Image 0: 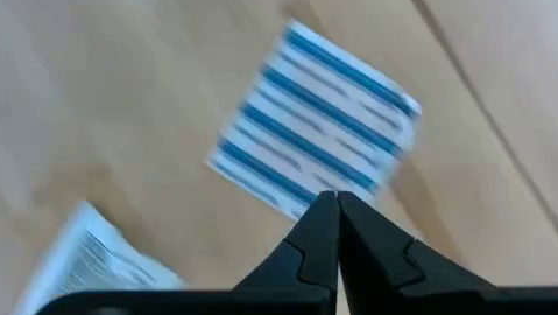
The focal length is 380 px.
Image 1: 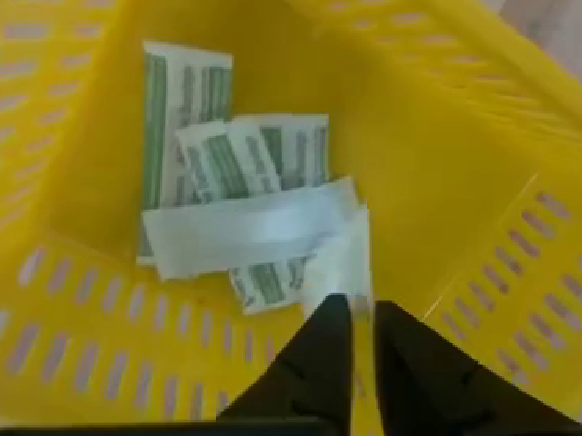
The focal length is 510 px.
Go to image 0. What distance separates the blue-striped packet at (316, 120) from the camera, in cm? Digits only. 14.1
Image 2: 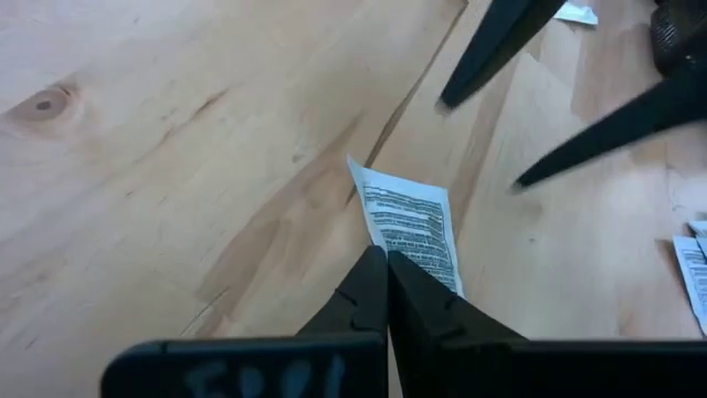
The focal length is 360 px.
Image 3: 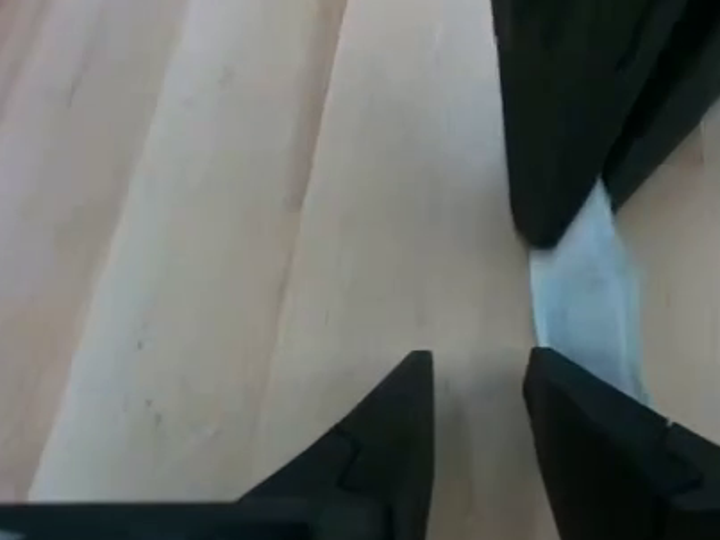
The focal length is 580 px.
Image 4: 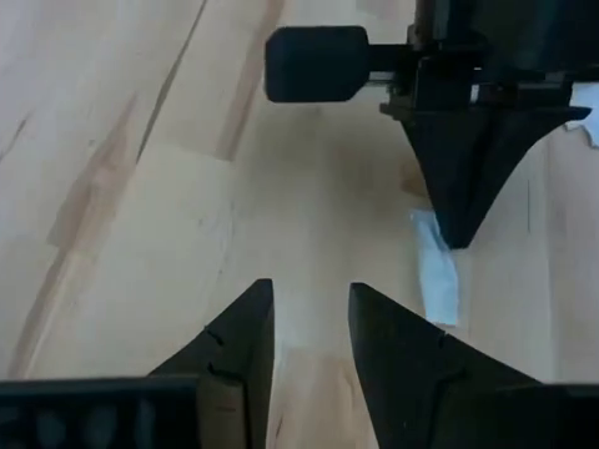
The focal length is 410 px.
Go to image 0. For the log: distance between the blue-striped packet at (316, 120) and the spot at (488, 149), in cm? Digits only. 6.4
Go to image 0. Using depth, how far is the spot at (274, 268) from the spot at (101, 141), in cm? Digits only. 11.2
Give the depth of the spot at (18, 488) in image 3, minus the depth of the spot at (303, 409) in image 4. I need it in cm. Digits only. -4.8
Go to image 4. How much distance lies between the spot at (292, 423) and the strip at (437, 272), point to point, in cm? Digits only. 10.0
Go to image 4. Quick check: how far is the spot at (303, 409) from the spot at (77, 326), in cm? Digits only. 9.8
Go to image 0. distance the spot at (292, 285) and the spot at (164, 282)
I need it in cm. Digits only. 9.7
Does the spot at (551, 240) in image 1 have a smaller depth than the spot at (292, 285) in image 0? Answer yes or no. No
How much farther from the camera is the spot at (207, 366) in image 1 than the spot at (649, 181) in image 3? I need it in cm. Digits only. 2.9
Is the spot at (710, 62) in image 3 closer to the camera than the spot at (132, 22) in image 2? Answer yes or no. Yes
